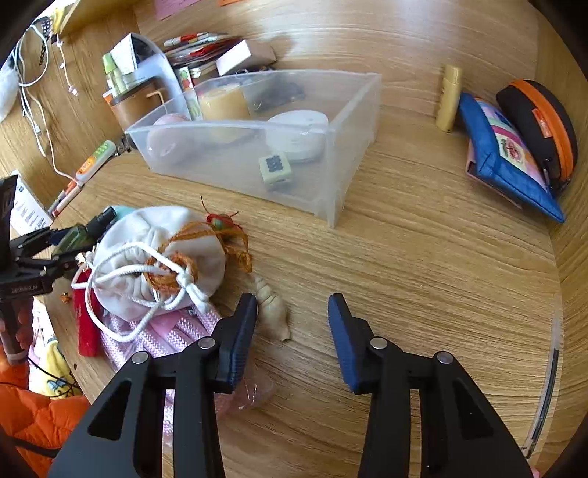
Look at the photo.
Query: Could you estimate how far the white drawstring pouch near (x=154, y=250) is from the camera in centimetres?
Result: 8.9 cm
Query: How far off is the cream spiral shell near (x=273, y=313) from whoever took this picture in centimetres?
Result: 12.9 cm
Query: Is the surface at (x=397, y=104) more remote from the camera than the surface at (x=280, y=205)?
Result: yes
